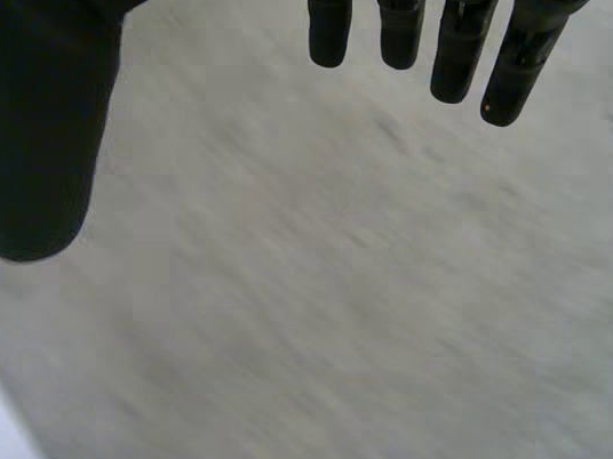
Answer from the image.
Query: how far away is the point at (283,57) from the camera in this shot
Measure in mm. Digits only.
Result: 584
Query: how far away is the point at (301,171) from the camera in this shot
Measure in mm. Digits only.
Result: 572
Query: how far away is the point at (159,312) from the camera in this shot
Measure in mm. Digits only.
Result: 542
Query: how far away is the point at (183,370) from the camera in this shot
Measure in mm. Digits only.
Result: 538
